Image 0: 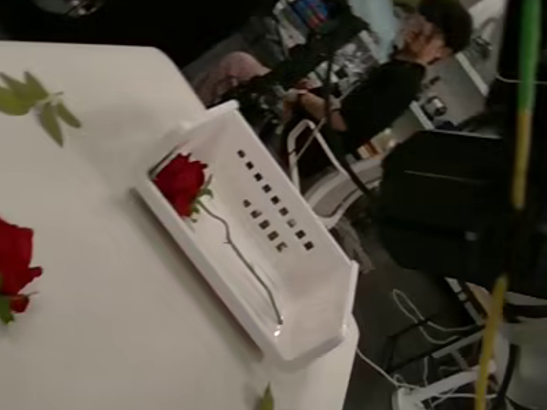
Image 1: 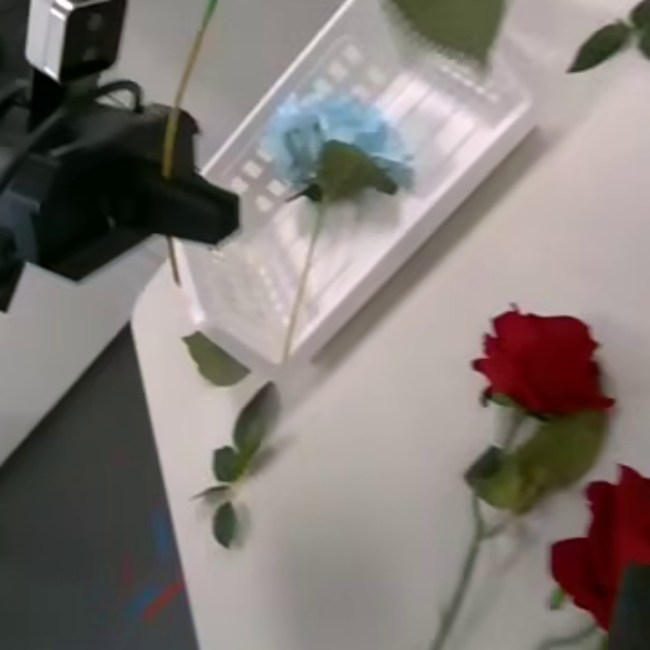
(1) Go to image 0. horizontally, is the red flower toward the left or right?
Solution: left
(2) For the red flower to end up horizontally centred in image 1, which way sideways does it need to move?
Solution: left
